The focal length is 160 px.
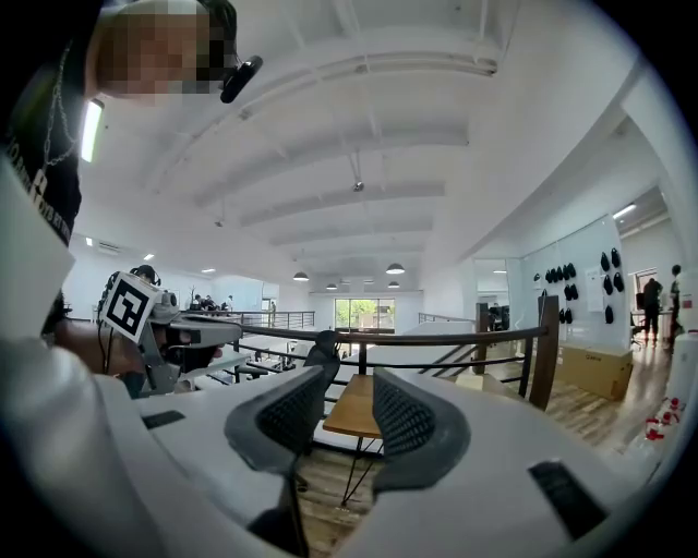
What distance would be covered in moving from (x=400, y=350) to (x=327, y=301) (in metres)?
4.193

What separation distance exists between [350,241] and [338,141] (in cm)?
347.1

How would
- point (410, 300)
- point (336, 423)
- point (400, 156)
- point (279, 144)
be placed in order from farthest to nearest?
point (410, 300) > point (400, 156) > point (279, 144) > point (336, 423)

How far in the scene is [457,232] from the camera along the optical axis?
270.0 cm

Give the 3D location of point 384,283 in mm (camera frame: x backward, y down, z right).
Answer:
(-6308, 7, 1381)

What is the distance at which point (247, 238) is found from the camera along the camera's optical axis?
4954 mm

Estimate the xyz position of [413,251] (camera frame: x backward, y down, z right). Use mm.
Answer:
(-5582, -1161, 2314)

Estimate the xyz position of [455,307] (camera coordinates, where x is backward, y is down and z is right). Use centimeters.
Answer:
(-349.7, 57.3, 252.5)

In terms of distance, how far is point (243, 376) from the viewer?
4.162ft

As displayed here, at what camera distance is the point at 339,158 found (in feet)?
8.017

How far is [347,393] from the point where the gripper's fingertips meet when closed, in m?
0.926

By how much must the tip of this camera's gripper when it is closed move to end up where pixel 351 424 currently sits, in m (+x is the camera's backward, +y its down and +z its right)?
(-0.461, 0.538, 0.019)

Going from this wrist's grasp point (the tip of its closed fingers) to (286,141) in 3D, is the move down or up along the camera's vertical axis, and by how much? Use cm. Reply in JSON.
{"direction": "up", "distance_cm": 227.8}

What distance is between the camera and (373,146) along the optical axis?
200.7 centimetres

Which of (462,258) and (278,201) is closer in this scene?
(462,258)

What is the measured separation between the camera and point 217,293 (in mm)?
4790

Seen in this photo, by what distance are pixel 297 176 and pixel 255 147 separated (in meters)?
0.963

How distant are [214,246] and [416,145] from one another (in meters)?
6.005

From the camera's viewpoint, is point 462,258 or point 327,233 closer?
point 462,258

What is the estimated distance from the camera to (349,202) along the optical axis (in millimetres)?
3539

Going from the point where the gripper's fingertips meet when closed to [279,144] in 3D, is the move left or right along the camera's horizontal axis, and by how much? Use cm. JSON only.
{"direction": "left", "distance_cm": 108.4}

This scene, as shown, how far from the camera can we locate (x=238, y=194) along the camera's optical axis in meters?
3.129

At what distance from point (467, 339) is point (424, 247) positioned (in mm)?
5142

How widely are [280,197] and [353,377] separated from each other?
397.7 centimetres

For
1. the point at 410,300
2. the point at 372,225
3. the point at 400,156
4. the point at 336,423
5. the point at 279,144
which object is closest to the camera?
the point at 336,423

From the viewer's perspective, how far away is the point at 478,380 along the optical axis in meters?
0.730

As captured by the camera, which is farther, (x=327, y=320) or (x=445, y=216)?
(x=327, y=320)
